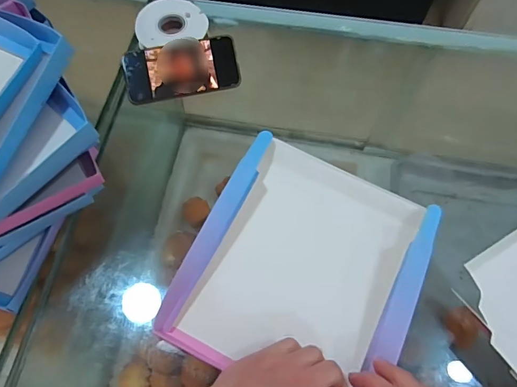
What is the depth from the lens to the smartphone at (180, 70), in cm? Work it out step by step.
Edges: (125, 77), (237, 58)
True size across the line of sight ≈ 16.2 cm
Size in the image = sqrt((237 - 125)^2 + (77 - 58)^2) = 114 px
Focal length ≈ 400 px
Depth = focal length * true size / size in the image = 400 * 16.2 / 114 = 56.8 cm
